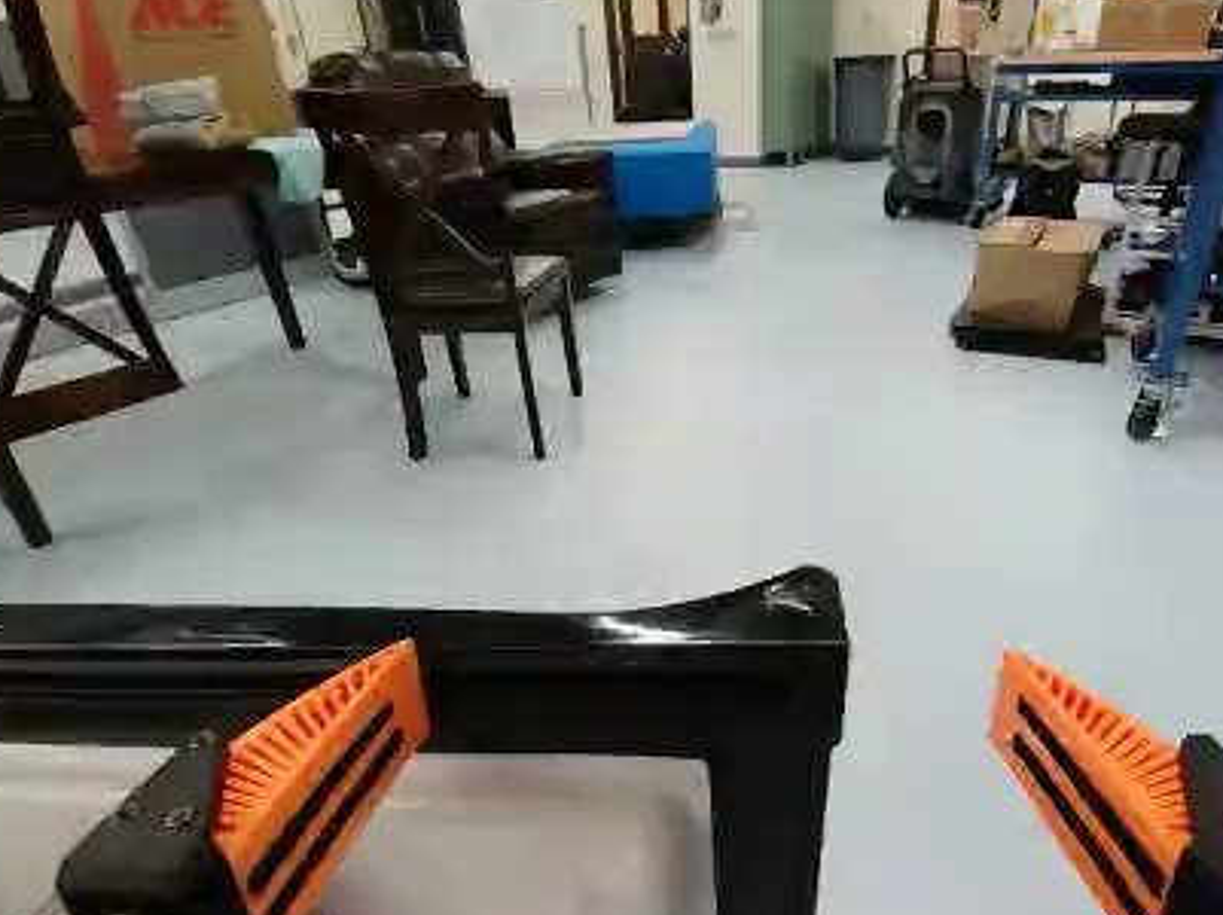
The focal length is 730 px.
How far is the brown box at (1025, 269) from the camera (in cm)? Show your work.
True size ≈ 37.9 cm
Endpoints: (976, 260), (1084, 280)
Size in the image = √((1084 - 976)² + (280 - 260)²) = 110 px
Distance = focal length · true size / size in the image = 730 · 37.9 / 110 = 251.5 cm
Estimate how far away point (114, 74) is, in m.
1.834
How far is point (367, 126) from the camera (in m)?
1.629
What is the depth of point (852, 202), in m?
5.327
